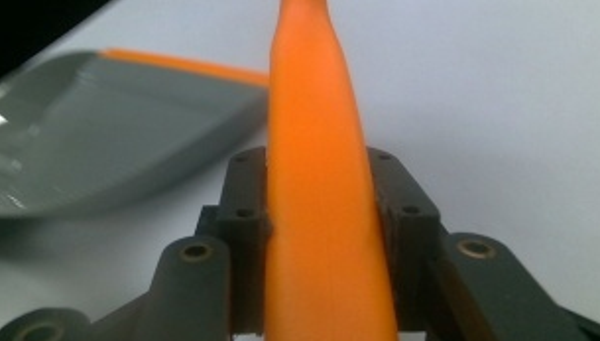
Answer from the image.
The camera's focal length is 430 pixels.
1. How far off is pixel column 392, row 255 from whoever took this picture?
approx. 7.9 centimeters
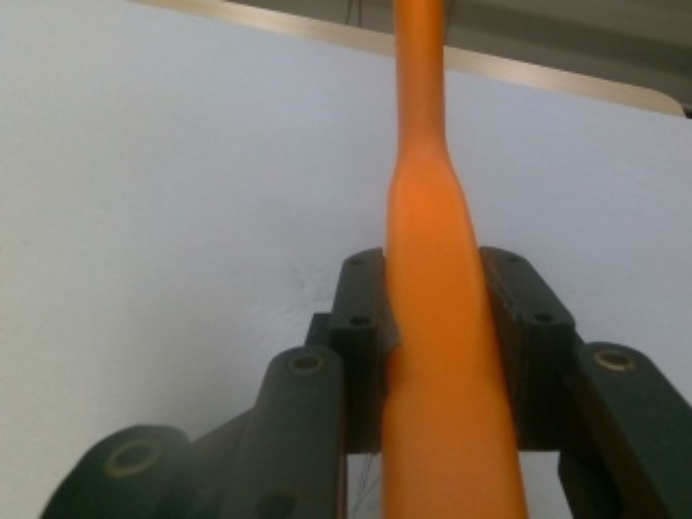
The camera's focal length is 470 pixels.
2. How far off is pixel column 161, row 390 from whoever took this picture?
approx. 15.8 centimeters
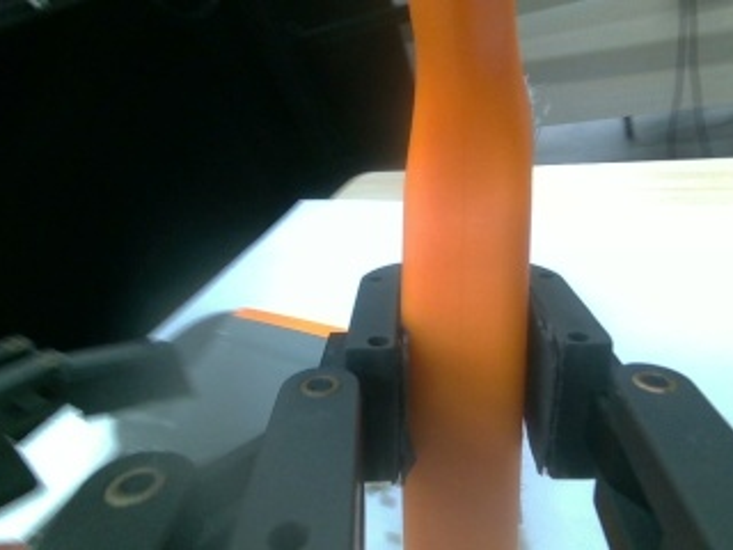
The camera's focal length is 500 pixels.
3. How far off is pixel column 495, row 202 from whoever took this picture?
approx. 7.7 centimeters
